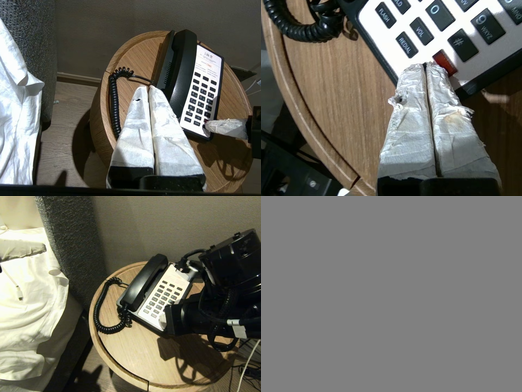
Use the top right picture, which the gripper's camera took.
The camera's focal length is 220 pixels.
What length does the keys at (446, 11) have (centimetres)?
Best guess, 1.5 centimeters.

